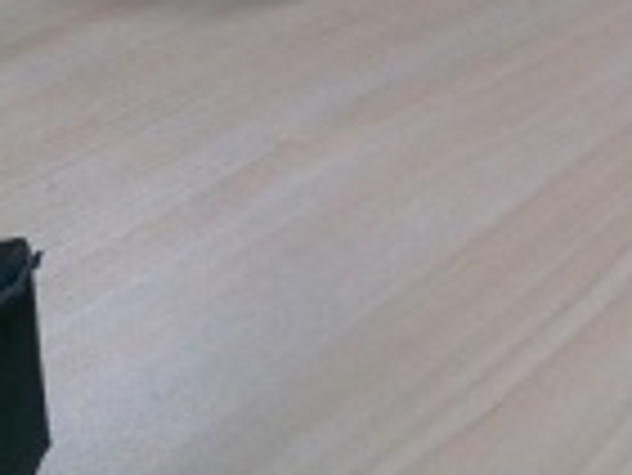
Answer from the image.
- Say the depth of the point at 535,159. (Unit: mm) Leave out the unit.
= 215
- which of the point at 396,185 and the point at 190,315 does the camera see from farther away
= point at 396,185
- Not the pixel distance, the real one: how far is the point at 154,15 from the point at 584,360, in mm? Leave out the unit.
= 113
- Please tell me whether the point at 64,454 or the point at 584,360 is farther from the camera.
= point at 584,360
